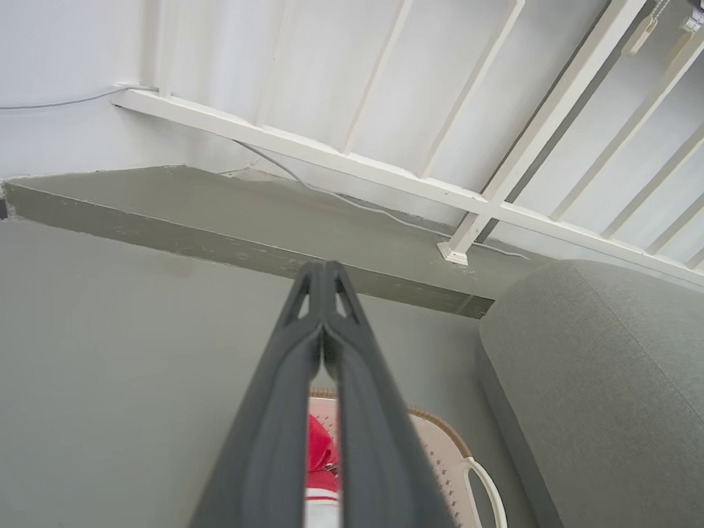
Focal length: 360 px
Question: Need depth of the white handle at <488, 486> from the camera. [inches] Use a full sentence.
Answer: The range from the camera to the white handle at <488, 486> is 17.2 inches.

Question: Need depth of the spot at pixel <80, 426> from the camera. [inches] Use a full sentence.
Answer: The range from the camera to the spot at pixel <80, 426> is 16.7 inches.

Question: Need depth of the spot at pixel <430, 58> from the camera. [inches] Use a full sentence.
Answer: The range from the camera to the spot at pixel <430, 58> is 35.9 inches.

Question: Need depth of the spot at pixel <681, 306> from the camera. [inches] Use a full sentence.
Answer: The range from the camera to the spot at pixel <681, 306> is 22.6 inches.

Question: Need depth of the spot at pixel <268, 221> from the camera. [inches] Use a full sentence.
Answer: The range from the camera to the spot at pixel <268, 221> is 31.7 inches.

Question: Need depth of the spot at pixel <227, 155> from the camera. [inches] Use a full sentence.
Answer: The range from the camera to the spot at pixel <227, 155> is 36.5 inches.

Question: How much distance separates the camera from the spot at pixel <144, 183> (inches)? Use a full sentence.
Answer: Judging by eye, the spot at pixel <144, 183> is 28.6 inches from the camera.

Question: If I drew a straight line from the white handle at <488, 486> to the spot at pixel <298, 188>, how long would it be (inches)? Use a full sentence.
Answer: The distance from the white handle at <488, 486> to the spot at pixel <298, 188> is 30.8 inches.

